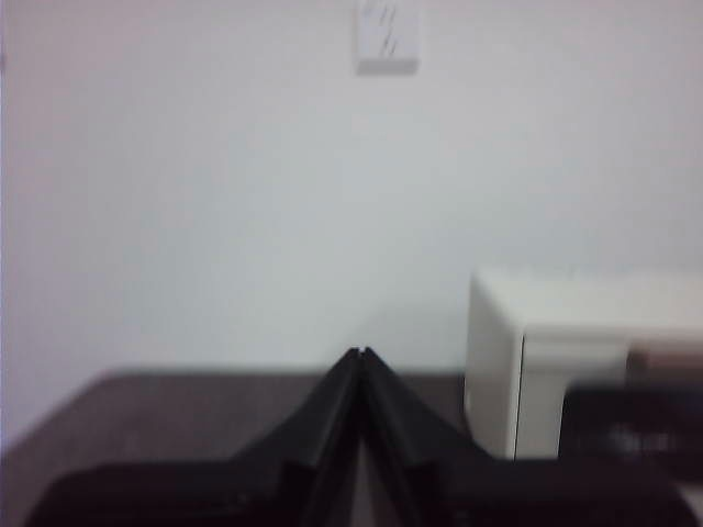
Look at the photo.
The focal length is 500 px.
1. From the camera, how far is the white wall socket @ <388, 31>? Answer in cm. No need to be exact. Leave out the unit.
68
